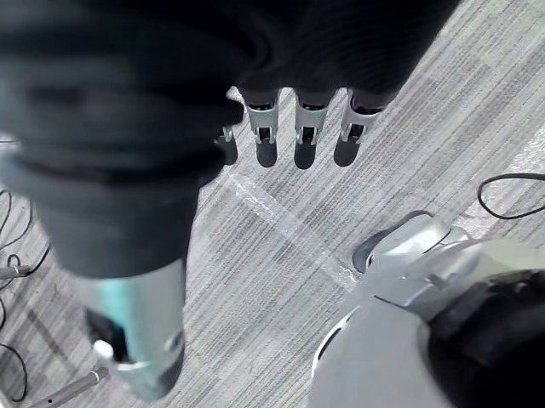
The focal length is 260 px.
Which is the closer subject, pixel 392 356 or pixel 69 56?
pixel 69 56

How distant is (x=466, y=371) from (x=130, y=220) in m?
0.129

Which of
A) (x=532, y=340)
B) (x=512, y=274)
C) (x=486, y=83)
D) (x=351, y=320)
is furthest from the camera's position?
(x=486, y=83)

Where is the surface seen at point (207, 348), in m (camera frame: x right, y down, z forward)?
(-0.150, 0.352, 0.673)

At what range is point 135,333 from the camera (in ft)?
0.225

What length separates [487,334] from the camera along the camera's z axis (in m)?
0.103

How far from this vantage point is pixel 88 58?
39 mm

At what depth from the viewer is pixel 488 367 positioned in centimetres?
9.7

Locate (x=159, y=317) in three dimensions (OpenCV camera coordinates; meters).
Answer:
(-0.029, 0.028, 0.070)

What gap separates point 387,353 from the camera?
4.91 inches

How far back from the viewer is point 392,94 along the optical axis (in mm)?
92

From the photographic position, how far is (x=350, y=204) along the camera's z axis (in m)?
0.593

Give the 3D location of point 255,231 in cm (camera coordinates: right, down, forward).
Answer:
(-2.4, 4.5, 64.8)

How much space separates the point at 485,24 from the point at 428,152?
0.279 metres

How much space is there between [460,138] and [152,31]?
26.07 inches

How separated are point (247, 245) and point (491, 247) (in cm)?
52.8

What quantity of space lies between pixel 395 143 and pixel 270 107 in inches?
20.89

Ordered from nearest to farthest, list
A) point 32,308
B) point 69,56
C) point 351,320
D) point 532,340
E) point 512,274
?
1. point 69,56
2. point 532,340
3. point 512,274
4. point 351,320
5. point 32,308

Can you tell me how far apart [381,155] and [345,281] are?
29.5 cm

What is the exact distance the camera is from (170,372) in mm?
89

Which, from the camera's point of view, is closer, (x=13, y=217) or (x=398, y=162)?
(x=398, y=162)

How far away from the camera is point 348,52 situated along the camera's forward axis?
67mm

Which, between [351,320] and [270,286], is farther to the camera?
[270,286]
